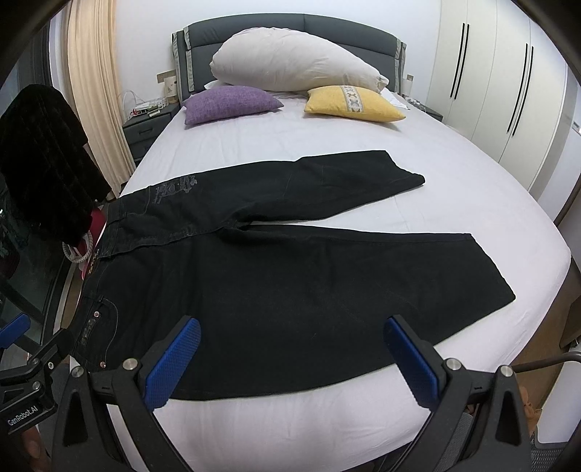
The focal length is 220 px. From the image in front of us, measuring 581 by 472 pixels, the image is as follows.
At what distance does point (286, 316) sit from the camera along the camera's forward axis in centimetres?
23.7

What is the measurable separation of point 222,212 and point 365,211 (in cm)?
24.4

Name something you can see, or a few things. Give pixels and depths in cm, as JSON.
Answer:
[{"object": "large white pillow", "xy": [291, 62], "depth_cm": 92.5}, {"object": "yellow cushion", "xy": [352, 104], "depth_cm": 77.7}, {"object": "purple cushion", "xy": [229, 102], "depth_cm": 78.3}]

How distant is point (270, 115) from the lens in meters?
0.813

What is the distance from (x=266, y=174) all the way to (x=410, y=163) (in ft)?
1.398

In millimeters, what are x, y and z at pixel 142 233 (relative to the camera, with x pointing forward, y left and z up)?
(308, 239, 26)

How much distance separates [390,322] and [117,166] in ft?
6.903

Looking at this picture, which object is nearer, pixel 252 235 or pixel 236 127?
pixel 252 235

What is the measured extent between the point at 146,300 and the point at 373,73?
1.407 metres

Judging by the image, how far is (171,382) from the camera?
0.224ft

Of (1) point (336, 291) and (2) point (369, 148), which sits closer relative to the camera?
(1) point (336, 291)

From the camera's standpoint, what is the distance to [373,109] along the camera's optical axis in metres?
0.775

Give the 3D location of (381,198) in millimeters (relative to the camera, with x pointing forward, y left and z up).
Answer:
(412, -180, 102)

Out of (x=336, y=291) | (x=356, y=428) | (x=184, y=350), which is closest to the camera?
(x=184, y=350)

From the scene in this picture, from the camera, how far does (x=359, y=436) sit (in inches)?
5.87

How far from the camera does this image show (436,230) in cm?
35.8

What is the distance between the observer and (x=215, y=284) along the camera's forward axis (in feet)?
0.848

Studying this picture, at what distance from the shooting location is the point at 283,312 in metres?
0.240
